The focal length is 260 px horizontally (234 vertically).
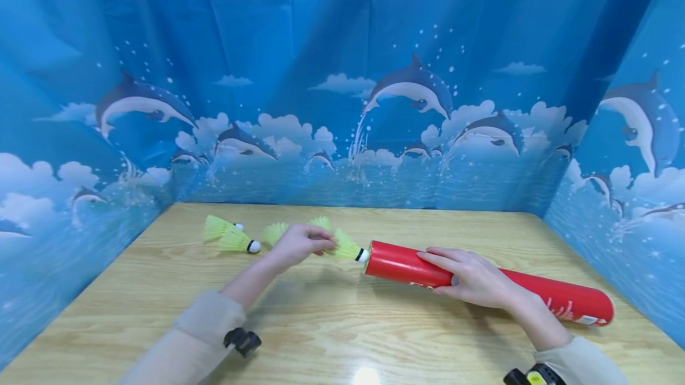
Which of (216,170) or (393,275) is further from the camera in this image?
(216,170)

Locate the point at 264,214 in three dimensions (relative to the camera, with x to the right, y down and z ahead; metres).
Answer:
(-0.203, 0.063, 0.688)

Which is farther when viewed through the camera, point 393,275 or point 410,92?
point 410,92

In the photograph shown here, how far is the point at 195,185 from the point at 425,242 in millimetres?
589

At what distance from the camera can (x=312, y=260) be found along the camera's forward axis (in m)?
0.554

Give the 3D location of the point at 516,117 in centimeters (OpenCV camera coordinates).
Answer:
(37.7, -18.0, 57.1)

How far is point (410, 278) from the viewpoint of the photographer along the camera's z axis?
43.3 cm

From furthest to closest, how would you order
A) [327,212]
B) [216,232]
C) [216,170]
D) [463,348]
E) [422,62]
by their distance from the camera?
[327,212] > [216,170] > [216,232] > [422,62] > [463,348]

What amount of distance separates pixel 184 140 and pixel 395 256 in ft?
1.848

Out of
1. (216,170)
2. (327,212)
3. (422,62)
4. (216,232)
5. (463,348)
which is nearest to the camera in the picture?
(463,348)

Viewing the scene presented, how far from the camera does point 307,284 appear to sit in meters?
0.494

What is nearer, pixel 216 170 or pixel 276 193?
pixel 216 170

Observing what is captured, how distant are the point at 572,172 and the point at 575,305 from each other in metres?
0.337

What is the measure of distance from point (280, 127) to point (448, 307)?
516mm

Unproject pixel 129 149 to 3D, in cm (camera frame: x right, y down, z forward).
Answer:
(-42.8, -9.6, 53.0)

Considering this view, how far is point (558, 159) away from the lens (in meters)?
0.650

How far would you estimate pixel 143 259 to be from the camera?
0.536 meters

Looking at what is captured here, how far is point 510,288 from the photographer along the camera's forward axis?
13.99 inches

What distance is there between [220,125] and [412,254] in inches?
19.54

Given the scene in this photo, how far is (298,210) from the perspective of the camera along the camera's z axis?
0.702 metres

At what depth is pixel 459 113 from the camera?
1.918ft

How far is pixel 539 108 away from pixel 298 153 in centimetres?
53.8

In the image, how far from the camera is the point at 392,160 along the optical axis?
630mm
